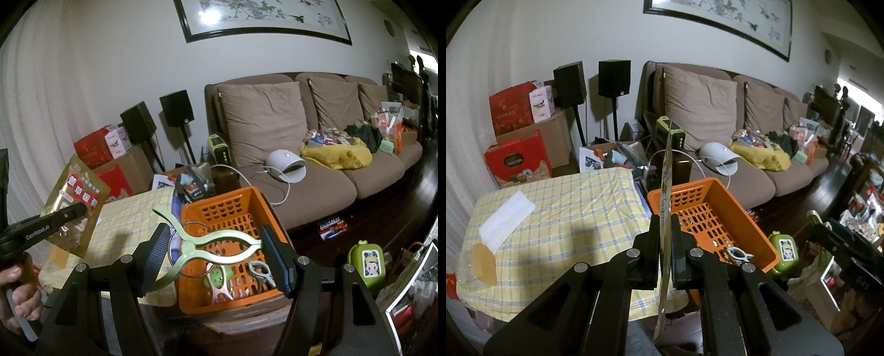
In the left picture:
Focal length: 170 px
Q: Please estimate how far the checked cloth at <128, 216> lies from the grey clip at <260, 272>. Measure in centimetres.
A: Close to 43.1 centimetres.
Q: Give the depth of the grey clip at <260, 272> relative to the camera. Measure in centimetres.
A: It's 34.7 centimetres away.
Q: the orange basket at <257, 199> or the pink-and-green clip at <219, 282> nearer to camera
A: Going with the pink-and-green clip.
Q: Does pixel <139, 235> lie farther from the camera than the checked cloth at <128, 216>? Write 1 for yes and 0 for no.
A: 0
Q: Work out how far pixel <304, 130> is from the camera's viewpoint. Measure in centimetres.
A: Close to 91.9 centimetres.
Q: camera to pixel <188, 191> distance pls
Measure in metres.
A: The depth is 0.836 metres.
